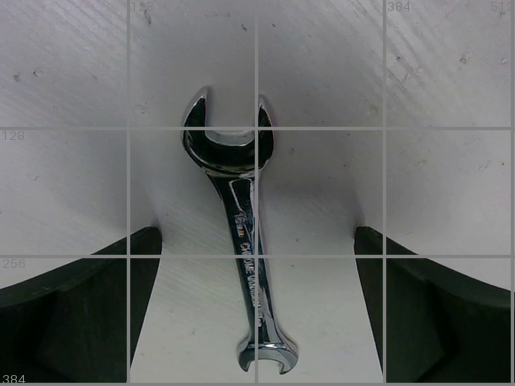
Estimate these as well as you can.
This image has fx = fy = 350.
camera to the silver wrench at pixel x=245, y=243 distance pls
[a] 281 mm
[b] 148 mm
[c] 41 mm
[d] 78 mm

b

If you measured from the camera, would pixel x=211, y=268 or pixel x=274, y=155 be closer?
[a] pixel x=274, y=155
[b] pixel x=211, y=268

a

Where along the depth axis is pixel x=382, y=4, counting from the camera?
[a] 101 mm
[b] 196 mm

a

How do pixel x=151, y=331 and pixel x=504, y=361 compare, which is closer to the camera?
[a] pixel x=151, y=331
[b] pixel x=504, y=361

b

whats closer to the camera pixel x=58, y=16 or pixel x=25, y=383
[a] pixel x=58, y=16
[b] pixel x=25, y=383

b

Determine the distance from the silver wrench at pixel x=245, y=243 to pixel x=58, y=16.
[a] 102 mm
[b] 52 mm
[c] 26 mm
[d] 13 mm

a

